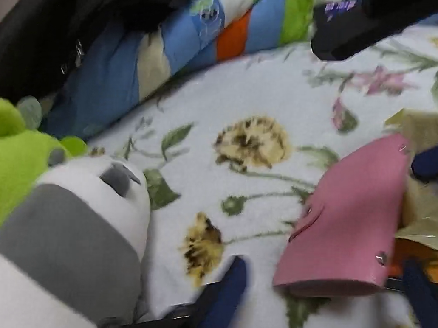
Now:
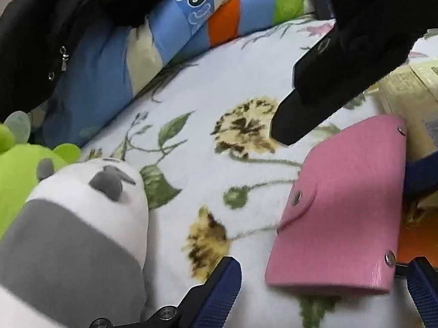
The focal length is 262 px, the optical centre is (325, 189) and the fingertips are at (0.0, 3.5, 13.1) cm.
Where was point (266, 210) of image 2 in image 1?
[259, 218]
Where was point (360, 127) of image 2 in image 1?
[368, 147]
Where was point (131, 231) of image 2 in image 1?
[135, 226]
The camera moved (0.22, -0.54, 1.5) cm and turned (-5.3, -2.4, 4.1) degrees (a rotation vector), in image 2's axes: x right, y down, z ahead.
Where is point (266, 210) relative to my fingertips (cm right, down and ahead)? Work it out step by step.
In image 1: (259, 218)
Lens distortion: too large to triangulate
Estimated depth ≈ 16.7 cm
Right of the camera = (x − centre x) × depth ÷ focal length = (266 − 325) × 16.7 ÷ 262 = -3.8 cm
Down from the camera = (y − centre y) × depth ÷ focal length = (210 − 189) × 16.7 ÷ 262 = 1.3 cm
From the fingertips = (right, down, depth) − fingertips = (-3.8, 1.3, 16.7) − (0.0, 3.5, 13.1) = (-3.8, -2.2, 3.6) cm
Between the fingers? no
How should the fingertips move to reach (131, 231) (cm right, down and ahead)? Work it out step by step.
In image 1: (135, 226)
Lens distortion: too large to triangulate
Estimated depth ≈ 12.2 cm
Right of the camera ≈ -11.4 cm
Down from the camera ≈ 2.4 cm
From the fingertips = (right, down, depth) − fingertips = (-11.4, 2.4, 12.2) − (0.0, 3.5, 13.1) = (-11.4, -1.1, -0.9) cm
Between the fingers? no
